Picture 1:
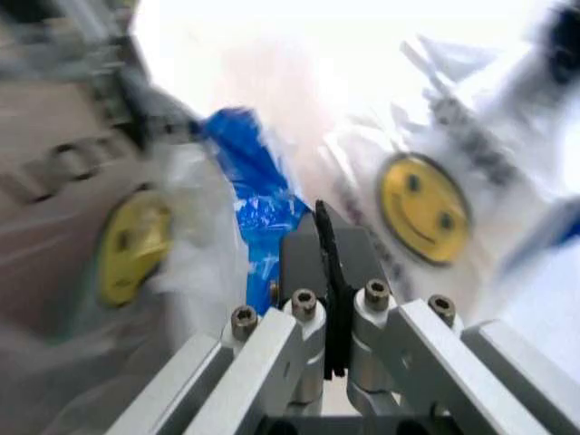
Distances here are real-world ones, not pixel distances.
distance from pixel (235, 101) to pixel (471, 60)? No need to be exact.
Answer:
The distance is about 45 cm.
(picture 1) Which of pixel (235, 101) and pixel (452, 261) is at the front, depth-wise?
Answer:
That's pixel (452, 261).
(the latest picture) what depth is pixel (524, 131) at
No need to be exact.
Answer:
It's roughly 32 cm from the lens.
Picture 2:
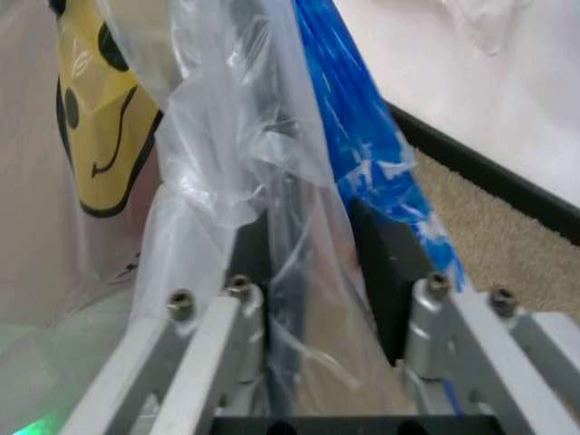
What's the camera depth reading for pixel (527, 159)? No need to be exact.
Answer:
Pixel (527, 159) sits about 44 cm away.
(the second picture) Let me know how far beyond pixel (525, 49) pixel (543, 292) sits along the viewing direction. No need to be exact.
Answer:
8 cm farther.
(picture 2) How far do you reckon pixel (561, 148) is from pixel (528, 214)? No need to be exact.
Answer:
Somewhere around 11 cm.
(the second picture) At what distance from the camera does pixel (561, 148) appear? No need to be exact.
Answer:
It's about 40 cm away.
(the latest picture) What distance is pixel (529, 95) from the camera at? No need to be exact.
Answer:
The camera is 39 cm from pixel (529, 95).
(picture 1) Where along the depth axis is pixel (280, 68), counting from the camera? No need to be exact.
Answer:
Approximately 56 cm.
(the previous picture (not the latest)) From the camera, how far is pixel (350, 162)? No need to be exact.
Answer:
44 cm from the camera.
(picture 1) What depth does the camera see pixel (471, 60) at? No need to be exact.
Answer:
It's about 35 cm away.
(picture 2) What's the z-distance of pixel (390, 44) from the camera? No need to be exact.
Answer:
The camera is 48 cm from pixel (390, 44).
